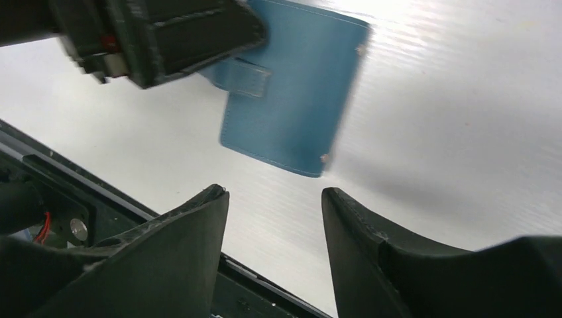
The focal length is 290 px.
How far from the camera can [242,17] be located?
0.17 metres

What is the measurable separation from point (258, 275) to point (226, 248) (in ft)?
0.13

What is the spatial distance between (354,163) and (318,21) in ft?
0.33

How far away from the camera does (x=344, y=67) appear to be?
19.1 centimetres

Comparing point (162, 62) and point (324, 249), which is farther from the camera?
point (324, 249)

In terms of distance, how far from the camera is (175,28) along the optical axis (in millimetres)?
135

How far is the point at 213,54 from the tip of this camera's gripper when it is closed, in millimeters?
82

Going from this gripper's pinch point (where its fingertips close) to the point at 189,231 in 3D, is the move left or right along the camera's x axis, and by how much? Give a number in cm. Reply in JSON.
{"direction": "left", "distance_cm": 2.6}

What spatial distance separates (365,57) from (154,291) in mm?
175

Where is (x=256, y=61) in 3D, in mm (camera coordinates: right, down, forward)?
(-17, -72, 213)

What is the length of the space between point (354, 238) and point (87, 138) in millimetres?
328

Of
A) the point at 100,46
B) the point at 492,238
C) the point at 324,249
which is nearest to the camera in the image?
the point at 100,46

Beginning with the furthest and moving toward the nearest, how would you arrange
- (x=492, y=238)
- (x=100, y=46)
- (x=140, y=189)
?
(x=140, y=189), (x=492, y=238), (x=100, y=46)

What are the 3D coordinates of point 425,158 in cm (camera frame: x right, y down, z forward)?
(9.6, 0.0, 18.6)

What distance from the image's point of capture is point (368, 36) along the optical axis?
180mm

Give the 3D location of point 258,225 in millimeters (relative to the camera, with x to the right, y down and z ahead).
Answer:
(-18, 60, 253)

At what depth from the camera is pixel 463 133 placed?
174 mm

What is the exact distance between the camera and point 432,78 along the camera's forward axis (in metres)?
0.17

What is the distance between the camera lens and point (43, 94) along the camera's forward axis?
325 mm

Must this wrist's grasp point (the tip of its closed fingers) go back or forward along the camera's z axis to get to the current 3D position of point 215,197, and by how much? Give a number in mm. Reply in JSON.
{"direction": "back", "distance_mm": 24}

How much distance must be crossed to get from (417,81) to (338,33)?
5.9cm

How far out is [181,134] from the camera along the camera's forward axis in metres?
0.26

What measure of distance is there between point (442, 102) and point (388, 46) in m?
0.05

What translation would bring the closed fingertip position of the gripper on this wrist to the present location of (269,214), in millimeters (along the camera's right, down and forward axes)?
(-6, 30, 97)

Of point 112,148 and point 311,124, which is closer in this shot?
point 311,124

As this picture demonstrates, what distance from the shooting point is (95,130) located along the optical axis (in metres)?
0.31

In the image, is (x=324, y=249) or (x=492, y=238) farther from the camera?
(x=324, y=249)
